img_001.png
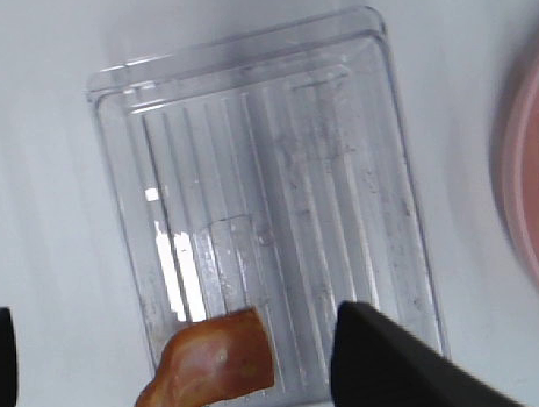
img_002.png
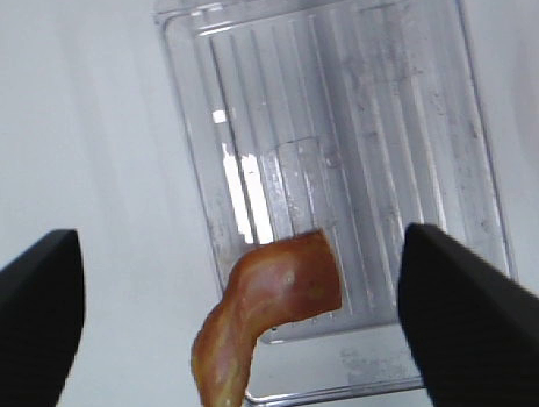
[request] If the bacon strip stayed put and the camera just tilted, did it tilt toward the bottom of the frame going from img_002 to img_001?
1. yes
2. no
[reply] 2.
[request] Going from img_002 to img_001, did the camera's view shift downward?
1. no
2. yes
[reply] 1.
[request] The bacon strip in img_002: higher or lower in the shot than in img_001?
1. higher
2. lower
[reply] 1.
